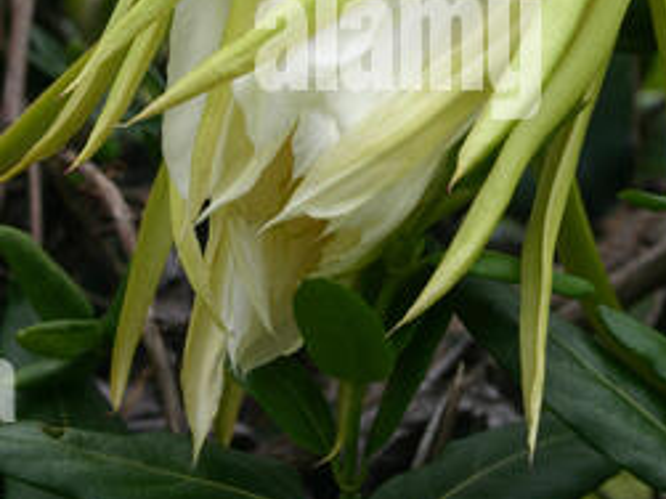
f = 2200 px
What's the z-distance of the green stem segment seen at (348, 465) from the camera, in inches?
17 inches
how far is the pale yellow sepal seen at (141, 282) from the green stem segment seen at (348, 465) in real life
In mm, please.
62 millimeters
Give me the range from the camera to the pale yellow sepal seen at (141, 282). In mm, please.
388 millimeters
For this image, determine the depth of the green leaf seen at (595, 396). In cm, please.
42 centimeters
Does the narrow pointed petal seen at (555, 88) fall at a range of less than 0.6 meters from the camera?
yep
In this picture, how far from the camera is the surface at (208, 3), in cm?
37 centimeters
